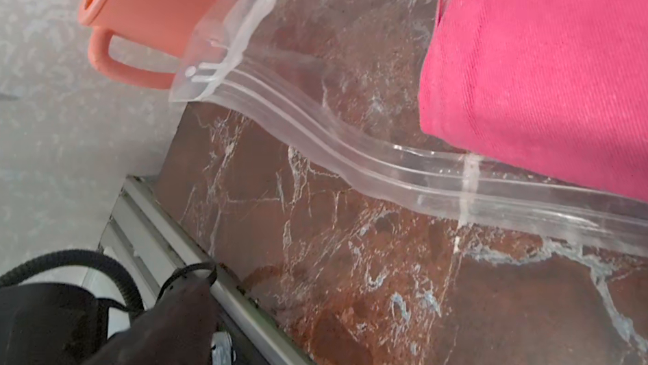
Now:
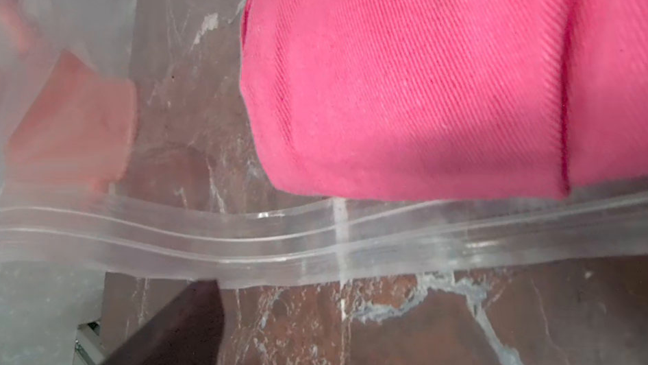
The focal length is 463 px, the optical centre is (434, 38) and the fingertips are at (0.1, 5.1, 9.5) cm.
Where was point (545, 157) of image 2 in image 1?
out of view
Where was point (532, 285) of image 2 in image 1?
out of view
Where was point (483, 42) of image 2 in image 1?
out of view
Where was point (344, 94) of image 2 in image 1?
[547, 85]
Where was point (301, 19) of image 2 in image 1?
[510, 11]
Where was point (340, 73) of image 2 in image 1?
[546, 67]
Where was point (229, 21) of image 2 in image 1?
out of view
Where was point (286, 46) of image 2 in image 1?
[488, 26]
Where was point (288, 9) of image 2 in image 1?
out of view
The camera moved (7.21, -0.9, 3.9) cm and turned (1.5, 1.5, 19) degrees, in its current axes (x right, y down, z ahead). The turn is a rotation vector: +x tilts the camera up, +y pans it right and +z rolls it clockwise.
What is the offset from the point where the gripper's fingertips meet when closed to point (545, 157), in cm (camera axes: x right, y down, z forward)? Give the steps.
Match in image 1: out of view, so can't triangulate
Depth ≈ 10.3 cm
Right of the camera ≈ 2.5 cm
Down from the camera ≈ 2.5 cm
Offset = (right, down, depth) - fingertips = (2.5, 2.5, 10.3) - (0.1, 5.1, 9.5) = (2.4, -2.6, 0.8) cm
Is that point where the fingertips would close? no
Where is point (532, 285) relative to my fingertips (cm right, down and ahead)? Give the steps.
Match in image 1: out of view, so can't triangulate
Depth ≈ 12.7 cm
Right of the camera ≈ 2.7 cm
Down from the camera ≈ 6.3 cm
Offset = (right, down, depth) - fingertips = (2.7, 6.3, 12.7) - (0.1, 5.1, 9.5) = (2.6, 1.2, 3.2) cm
Is that point where the fingertips would close? no
